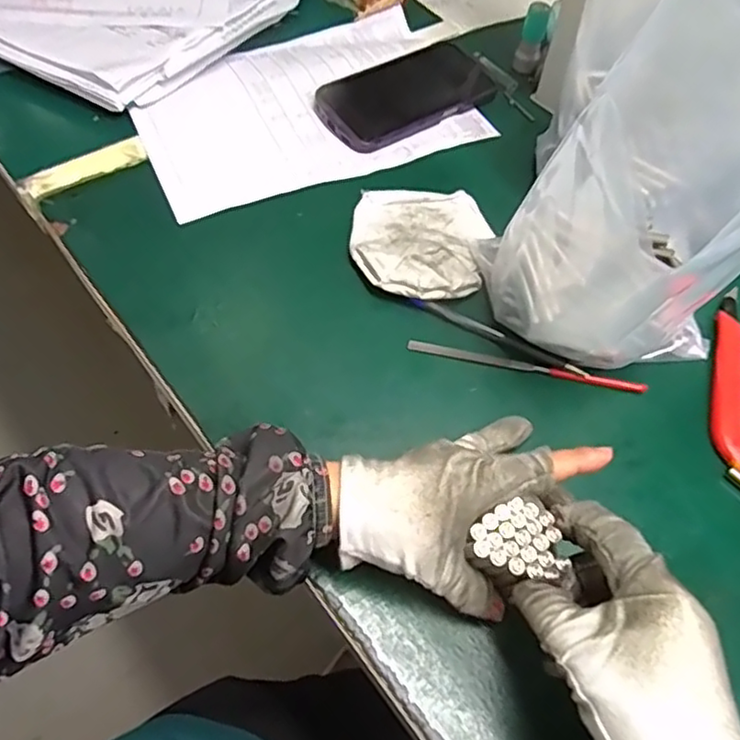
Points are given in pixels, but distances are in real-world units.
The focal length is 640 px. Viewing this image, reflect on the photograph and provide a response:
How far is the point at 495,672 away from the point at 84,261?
38.6cm

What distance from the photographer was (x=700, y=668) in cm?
24.0

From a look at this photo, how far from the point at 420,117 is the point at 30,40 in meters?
0.366

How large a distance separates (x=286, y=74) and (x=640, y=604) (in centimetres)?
54.4

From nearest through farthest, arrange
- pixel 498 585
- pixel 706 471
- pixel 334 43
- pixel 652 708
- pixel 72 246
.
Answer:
pixel 652 708, pixel 498 585, pixel 706 471, pixel 72 246, pixel 334 43

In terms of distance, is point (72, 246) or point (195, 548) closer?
point (195, 548)

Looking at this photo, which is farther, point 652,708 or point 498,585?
point 498,585

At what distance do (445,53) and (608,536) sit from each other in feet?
1.672

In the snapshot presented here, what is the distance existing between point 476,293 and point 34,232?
1.610 metres

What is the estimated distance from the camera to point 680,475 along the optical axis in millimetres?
402

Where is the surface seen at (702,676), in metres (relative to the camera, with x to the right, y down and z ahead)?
(0.124, 0.114, 0.238)

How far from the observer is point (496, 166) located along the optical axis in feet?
1.884

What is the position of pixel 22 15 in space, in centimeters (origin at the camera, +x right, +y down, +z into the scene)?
(-33.1, -33.8, 61.1)

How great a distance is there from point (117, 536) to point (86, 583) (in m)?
0.025

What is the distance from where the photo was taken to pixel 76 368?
1894 millimetres

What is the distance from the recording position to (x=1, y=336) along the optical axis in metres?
1.816

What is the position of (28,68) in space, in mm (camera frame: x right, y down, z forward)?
(-304, -268, 571)

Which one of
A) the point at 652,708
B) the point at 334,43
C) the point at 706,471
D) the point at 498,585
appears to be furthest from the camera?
the point at 334,43

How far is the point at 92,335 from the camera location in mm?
1874

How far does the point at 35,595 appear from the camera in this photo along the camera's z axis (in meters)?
0.281

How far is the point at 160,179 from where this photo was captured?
51.8cm

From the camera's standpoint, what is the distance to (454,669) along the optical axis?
325 millimetres

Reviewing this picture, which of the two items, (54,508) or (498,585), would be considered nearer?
(54,508)
